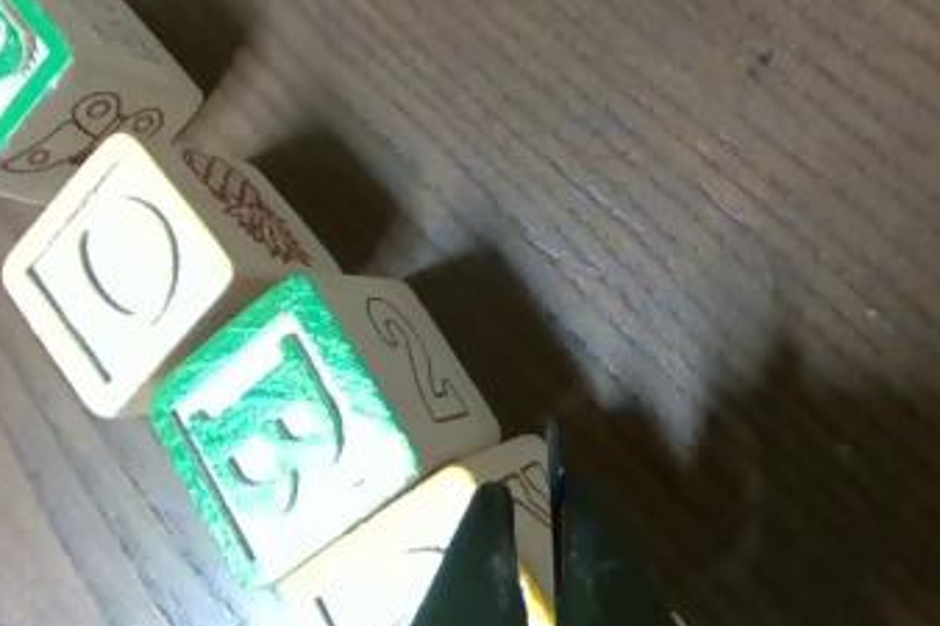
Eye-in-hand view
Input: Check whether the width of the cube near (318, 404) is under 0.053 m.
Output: Yes
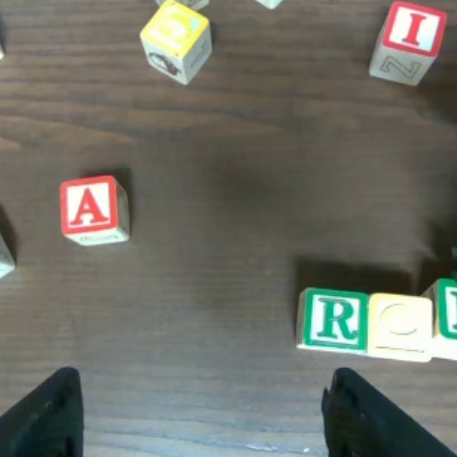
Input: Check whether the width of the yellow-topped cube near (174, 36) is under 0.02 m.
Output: No
